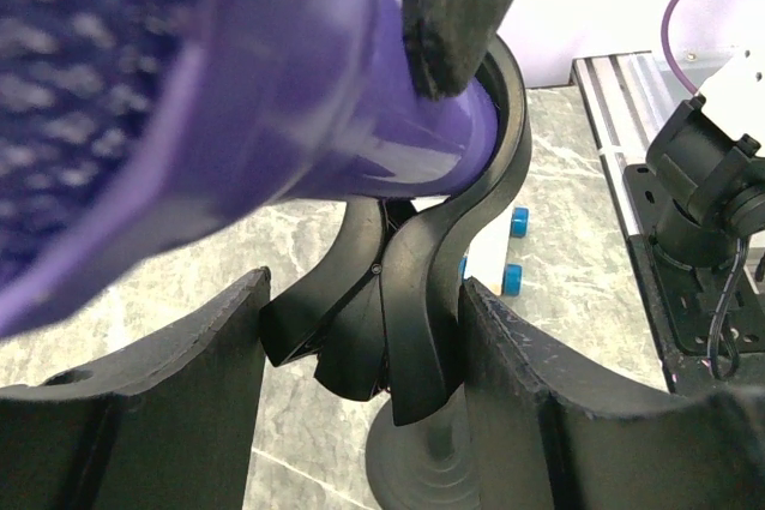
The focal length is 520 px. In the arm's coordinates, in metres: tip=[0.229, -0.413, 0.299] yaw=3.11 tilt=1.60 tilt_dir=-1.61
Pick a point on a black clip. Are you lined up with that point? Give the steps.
Black clip: pixel (367, 312)
Spot straight below the gripper: (368, 285)
Offset right in the image ≈ 0.002 m
Offset up in the image ≈ -0.015 m
Image right, in the arm's axes = (cos(yaw), sin(yaw)) = (cos(3.11), sin(3.11)) = (-1.000, 0.032)
Image up, in the arm's axes = (-sin(yaw), cos(yaw)) = (-0.032, -1.000)
Move = offset right × image right + offset up × image up = 0.002 × (-1.000, 0.032) + (-0.015) × (-0.032, -1.000) = (-0.002, 0.015) m
Goal = tip + move = (0.229, -0.413) + (-0.002, 0.015) = (0.227, -0.398) m
Distance to move = √((-0.002)² + 0.015²) = 0.015 m
Lined up (within 0.02 m)? 0.015 < 0.02, so yes
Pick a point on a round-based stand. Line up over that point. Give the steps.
Round-based stand: pixel (421, 461)
Spot straight below the gripper: (368, 285)
Offset right in the image ≈ -0.016 m (measured parallel to the ground, though from here the point appears right of the landing spot)
Offset up in the image ≈ 0.031 m (measured parallel to the ground, though from here the point appears below the landing spot)
Image right, in the arm's axes = (cos(yaw), sin(yaw)) = (cos(3.11), sin(3.11)) = (-1.000, 0.032)
Image up, in the arm's axes = (-sin(yaw), cos(yaw)) = (-0.032, -1.000)
Move = offset right × image right + offset up × image up = -0.016 × (-1.000, 0.032) + 0.031 × (-0.032, -1.000) = (0.015, -0.032) m
Goal = tip + move = (0.229, -0.413) + (0.015, -0.032) = (0.244, -0.445) m
Distance to move = √(0.015² + (-0.032)²) = 0.035 m
Lined up already (within 0.02 m)? 0.035 ≥ 0.02, so no
